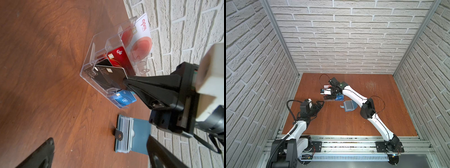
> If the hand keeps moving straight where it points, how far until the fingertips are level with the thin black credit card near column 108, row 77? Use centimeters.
11.3 centimeters
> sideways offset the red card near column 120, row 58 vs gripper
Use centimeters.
right 4.0 centimeters
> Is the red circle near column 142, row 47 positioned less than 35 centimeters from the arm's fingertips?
yes
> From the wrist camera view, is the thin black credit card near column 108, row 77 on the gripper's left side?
no
